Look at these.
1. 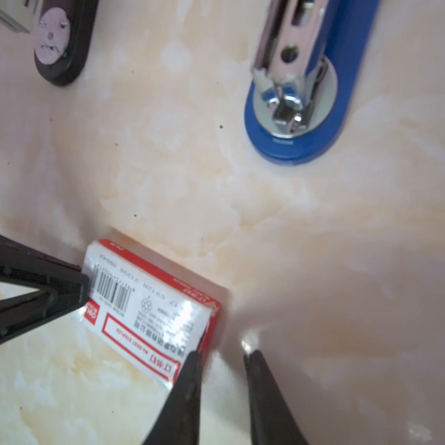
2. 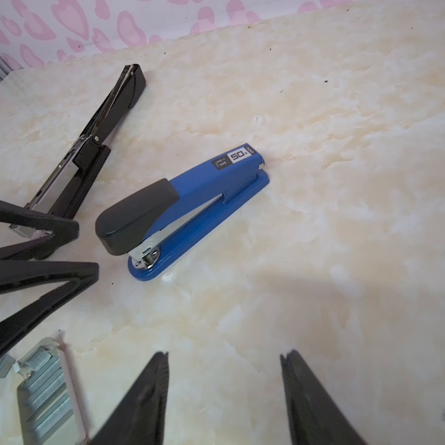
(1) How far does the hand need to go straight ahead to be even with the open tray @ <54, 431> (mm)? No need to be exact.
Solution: 39
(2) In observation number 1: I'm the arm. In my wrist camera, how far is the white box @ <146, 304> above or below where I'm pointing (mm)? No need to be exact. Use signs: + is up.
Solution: 9
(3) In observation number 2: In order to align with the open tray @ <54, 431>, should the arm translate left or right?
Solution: left
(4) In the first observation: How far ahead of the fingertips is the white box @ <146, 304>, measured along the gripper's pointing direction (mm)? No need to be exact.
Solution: 21
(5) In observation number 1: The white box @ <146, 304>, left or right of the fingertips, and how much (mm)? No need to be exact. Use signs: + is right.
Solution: -32
